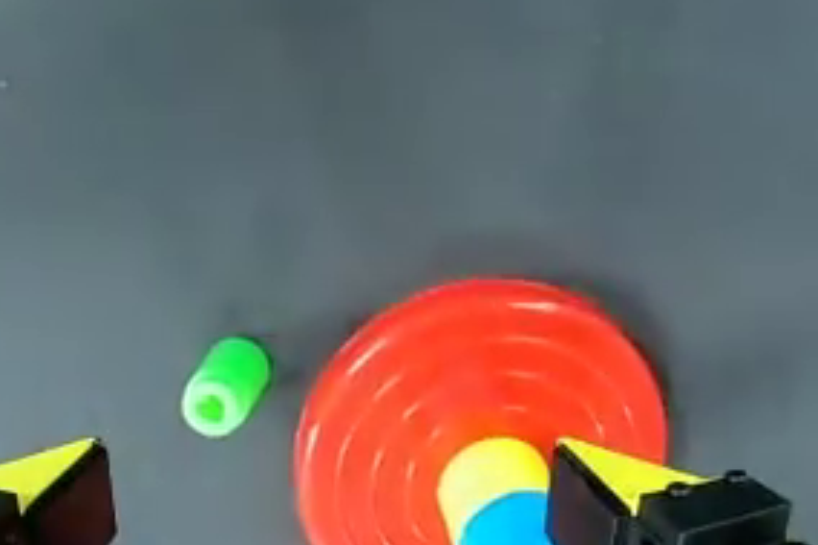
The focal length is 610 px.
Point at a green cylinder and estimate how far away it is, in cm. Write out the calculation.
Location: (223, 393)
Endpoints: (197, 367), (254, 406)
Apparent size = sqrt((254 - 197)^2 + (406 - 367)^2) = 69 px
Physical size ≈ 2.5 cm
Distance from the camera = focal length * physical size / apparent size = 610 * 2.5 / 69 = 22.1 cm
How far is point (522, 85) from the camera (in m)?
0.247
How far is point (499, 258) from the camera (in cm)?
25.2
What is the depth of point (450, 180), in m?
0.251
